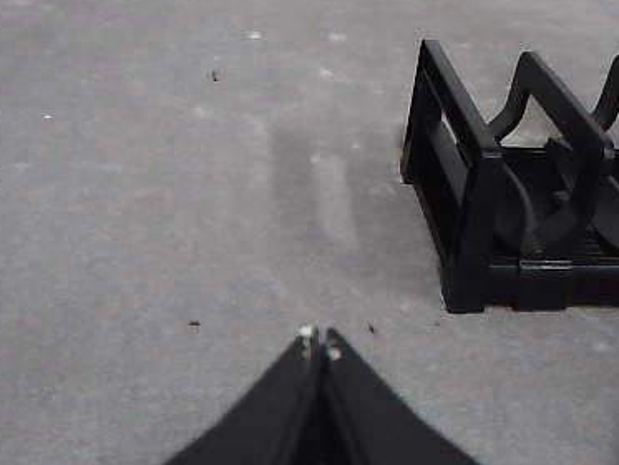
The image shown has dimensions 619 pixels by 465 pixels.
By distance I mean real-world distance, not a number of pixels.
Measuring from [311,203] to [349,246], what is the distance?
0.132 feet

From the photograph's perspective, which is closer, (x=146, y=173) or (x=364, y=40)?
(x=146, y=173)

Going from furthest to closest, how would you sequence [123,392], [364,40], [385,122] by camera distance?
[364,40]
[385,122]
[123,392]

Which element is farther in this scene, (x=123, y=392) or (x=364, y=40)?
(x=364, y=40)

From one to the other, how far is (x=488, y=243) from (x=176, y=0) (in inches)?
16.44

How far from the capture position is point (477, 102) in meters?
0.505

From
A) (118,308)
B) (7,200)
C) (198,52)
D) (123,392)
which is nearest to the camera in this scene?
(123,392)

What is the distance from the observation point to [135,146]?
1.381 ft

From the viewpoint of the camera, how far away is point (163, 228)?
1.184 feet

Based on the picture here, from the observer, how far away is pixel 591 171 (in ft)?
0.996

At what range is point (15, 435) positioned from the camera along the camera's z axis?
0.852ft

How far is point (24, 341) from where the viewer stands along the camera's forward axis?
0.295m

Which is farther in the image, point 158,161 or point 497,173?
point 158,161

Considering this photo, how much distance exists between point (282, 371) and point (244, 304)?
21.0cm

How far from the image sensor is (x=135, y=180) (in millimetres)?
393

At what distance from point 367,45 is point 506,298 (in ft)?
0.996

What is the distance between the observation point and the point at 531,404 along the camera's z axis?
0.940ft

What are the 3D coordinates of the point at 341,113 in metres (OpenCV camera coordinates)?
(0.020, -0.075, 0.474)

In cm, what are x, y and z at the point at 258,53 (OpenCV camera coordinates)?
(-3.7, -13.0, 54.3)

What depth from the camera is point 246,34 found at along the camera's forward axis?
0.576 metres

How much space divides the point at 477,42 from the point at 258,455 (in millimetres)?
556

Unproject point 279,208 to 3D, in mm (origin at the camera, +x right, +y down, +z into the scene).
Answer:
(-15, -12, 381)

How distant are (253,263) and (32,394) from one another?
0.110m
